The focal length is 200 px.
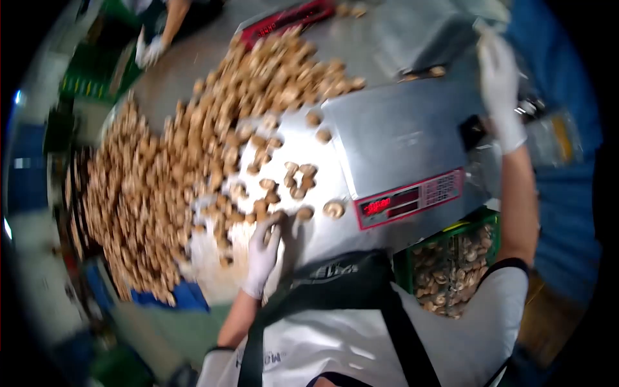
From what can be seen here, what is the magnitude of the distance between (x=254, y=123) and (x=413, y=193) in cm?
44.1

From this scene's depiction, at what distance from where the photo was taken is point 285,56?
17.89 inches

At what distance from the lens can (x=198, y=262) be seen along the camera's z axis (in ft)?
1.906

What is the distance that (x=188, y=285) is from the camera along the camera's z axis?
23.17 inches

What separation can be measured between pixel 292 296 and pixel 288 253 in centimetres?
21.7

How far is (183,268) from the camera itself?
58.7cm

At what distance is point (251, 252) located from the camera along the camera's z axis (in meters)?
0.387

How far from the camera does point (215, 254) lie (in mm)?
566

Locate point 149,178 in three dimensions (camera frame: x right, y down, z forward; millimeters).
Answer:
(-519, -51, 499)

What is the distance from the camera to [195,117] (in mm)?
463

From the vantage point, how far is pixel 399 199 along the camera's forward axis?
1.379ft

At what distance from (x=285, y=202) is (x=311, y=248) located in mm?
143

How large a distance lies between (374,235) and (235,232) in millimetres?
394

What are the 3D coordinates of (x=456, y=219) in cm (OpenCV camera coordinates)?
(43.1, 7.4, 44.5)

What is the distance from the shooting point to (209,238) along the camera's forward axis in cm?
57.2

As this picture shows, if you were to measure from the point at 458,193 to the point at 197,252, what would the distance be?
813mm

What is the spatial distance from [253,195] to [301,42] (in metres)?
0.472

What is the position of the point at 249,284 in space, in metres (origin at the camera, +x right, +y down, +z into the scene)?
(-0.119, 0.188, 0.368)
